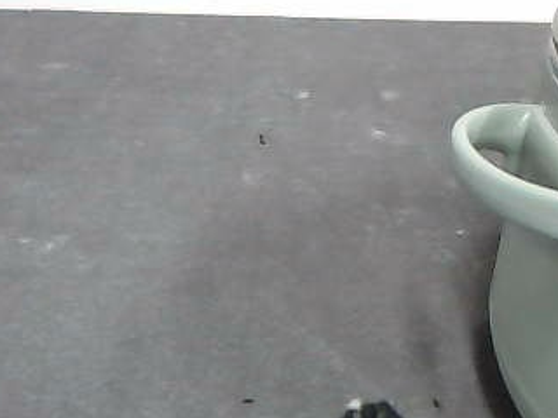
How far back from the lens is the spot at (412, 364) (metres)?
0.321 metres
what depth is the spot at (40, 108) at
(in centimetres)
56.2 centimetres
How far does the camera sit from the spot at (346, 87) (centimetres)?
60.2 centimetres
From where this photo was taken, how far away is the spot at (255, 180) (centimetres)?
47.1 centimetres
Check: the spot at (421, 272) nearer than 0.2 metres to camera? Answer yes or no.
no
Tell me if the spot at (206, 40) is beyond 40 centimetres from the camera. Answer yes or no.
yes
